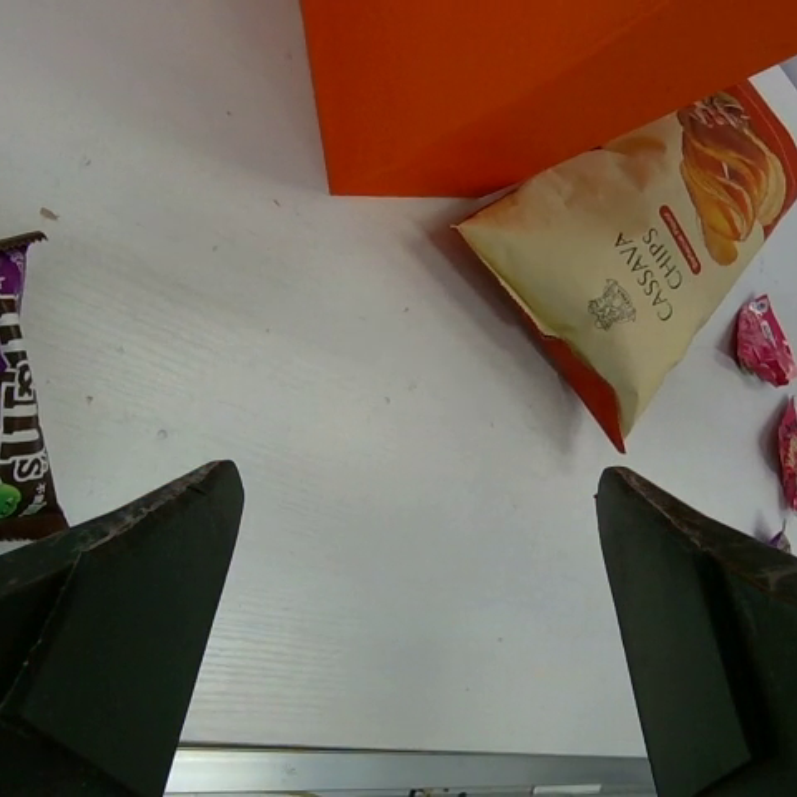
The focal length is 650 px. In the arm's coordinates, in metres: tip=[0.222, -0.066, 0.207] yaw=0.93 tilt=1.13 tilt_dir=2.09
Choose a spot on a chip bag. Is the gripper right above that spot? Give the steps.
Chip bag: pixel (623, 244)
Spot straight below the gripper: (161, 470)
Error right in the picture ≈ 0.231 m
Error up in the picture ≈ 0.132 m
Picture right, in the arm's axes = (cos(yaw), sin(yaw)) = (cos(0.93), sin(0.93)) = (0.598, 0.802)
Picture up, in the arm's axes = (-sin(yaw), cos(yaw)) = (-0.802, 0.598)
Move = error right × picture right + error up × picture up = 0.231 × (0.598, 0.802) + 0.132 × (-0.802, 0.598) = (0.032, 0.264) m
Target = tip + move = (0.222, -0.066) + (0.032, 0.264) = (0.254, 0.198) m
Distance to move = √(0.032² + 0.264²) = 0.266 m
Lined up (within 0.02 m)? 0.266 ≥ 0.02, so no
